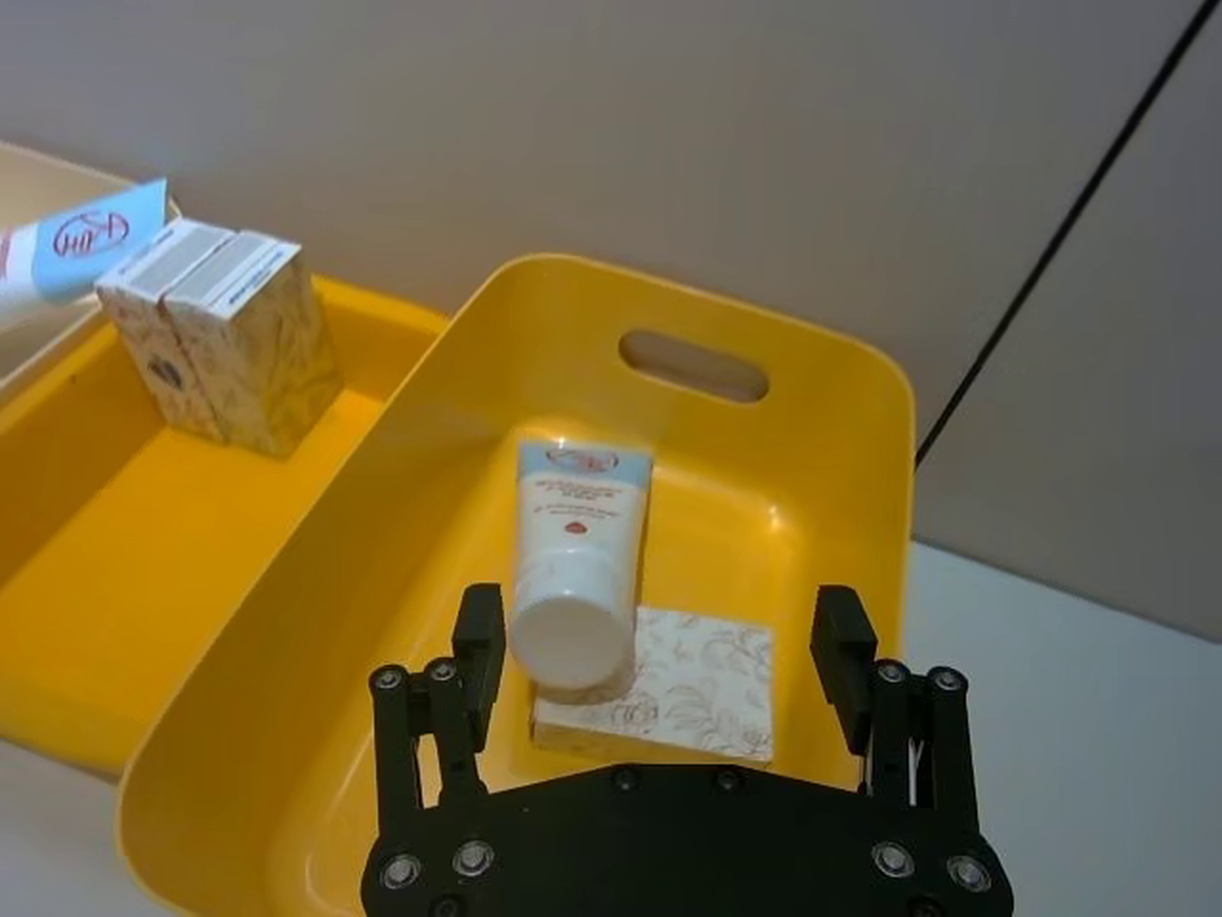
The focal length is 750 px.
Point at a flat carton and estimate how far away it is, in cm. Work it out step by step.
Pixel: (669, 684)
Edges: (652, 749), (664, 610)
Size in pixels = √((664 − 652)² + (749 − 610)²) = 140 px
Actual size ≈ 6.2 cm
Depth = focal length × actual size ÷ size in pixels = 750 × 6.2 ÷ 140 = 33.2 cm
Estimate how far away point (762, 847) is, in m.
0.109
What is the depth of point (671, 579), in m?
0.394
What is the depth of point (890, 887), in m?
0.106
